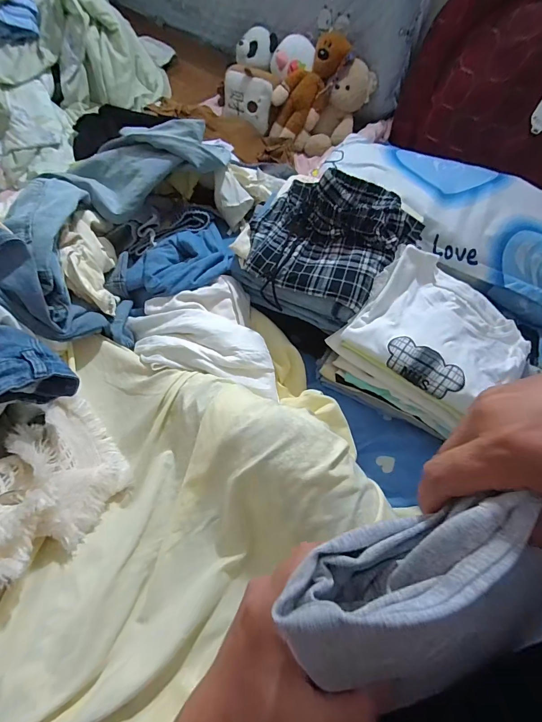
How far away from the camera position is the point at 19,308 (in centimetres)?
47.9

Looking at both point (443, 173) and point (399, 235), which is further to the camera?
point (443, 173)

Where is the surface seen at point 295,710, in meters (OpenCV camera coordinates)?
(0.012, 0.177, 0.177)

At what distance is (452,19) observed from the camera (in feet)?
2.794

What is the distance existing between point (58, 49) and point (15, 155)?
32.7 centimetres

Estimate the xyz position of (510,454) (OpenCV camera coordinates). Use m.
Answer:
(0.108, 0.043, 0.159)

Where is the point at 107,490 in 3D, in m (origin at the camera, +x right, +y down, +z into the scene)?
(-0.221, 0.176, 0.474)

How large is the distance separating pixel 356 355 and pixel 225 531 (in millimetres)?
325

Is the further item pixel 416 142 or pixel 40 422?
pixel 416 142

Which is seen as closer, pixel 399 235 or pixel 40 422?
pixel 40 422

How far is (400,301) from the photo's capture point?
0.577 metres

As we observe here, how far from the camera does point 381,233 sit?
1.939 ft

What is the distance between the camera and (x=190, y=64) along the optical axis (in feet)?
4.544

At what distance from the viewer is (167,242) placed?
0.687 meters

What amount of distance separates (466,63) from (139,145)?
82.7 cm

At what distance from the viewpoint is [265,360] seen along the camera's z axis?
0.592 meters

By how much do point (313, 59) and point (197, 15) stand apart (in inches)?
22.09

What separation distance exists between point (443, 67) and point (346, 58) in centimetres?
25.9

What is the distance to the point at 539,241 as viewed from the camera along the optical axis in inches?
27.70

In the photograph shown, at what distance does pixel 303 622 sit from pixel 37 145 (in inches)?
48.17

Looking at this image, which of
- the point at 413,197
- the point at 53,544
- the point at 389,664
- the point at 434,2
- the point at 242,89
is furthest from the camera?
the point at 242,89

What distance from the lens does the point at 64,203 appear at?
0.548m

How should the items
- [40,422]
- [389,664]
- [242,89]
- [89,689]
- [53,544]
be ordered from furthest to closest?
1. [242,89]
2. [40,422]
3. [53,544]
4. [89,689]
5. [389,664]
